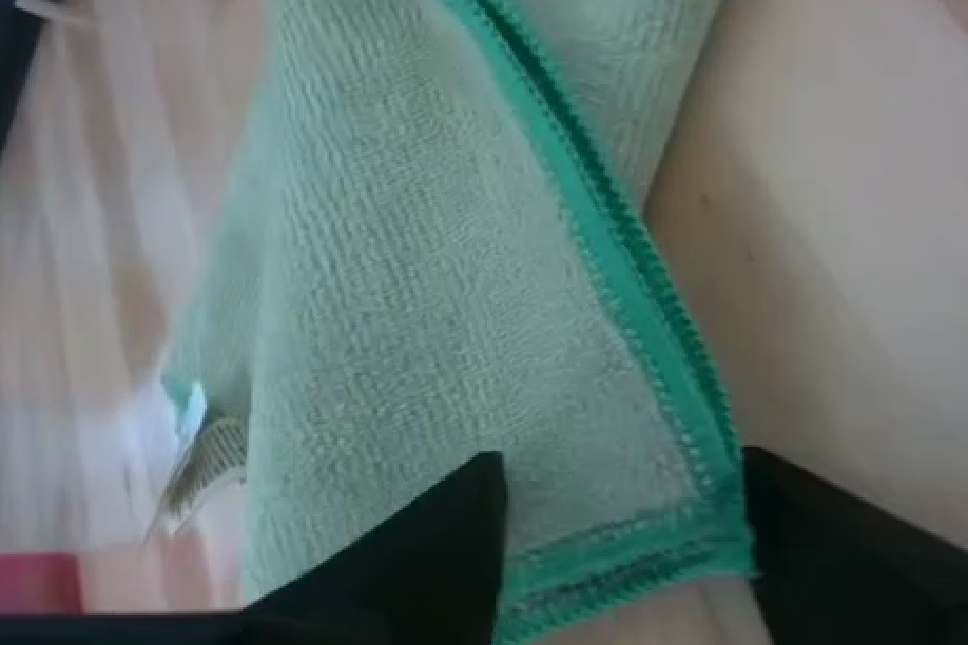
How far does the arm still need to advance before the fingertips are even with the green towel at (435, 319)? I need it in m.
0.030 m
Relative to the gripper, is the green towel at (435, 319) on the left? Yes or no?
Yes
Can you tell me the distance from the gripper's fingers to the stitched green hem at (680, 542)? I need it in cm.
1.4 cm
